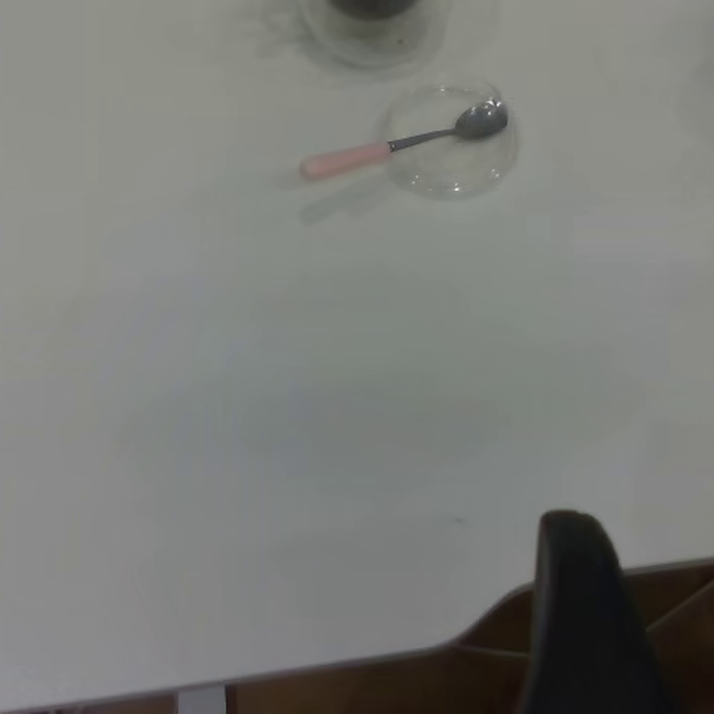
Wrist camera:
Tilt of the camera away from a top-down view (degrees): 26 deg
